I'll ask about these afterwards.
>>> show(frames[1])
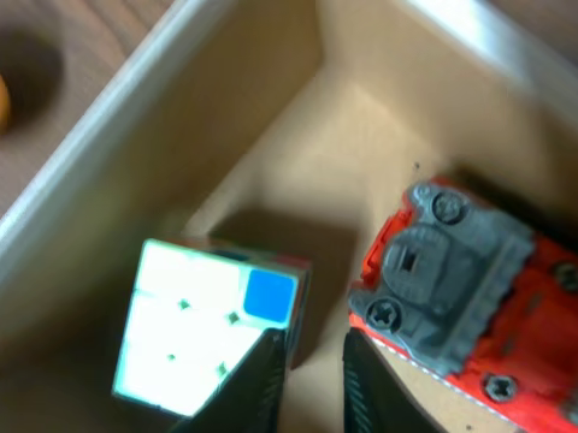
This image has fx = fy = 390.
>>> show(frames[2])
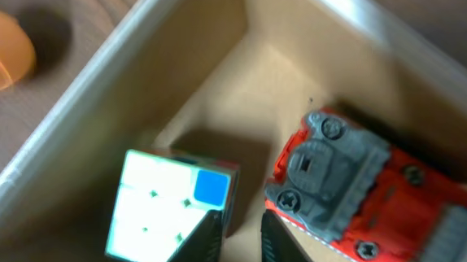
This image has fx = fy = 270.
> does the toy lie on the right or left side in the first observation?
right
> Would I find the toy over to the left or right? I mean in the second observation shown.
right
